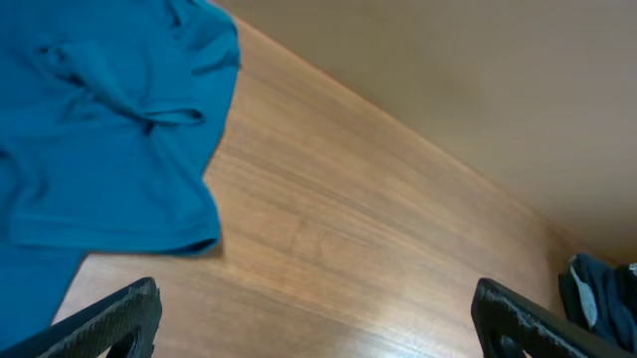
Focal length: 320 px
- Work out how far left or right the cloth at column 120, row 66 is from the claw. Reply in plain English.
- To be in line with the cloth at column 120, row 66, the fingertips should slide 21.2 centimetres to the left.
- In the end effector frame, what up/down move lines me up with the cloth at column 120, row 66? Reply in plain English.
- In the end effector frame, the vertical misalignment between the approach axis and the cloth at column 120, row 66 is 3.1 centimetres up.
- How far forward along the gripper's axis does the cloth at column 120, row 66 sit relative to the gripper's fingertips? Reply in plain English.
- The forward distance from the fingertips along the gripper's axis to the cloth at column 120, row 66 is 29.0 centimetres.
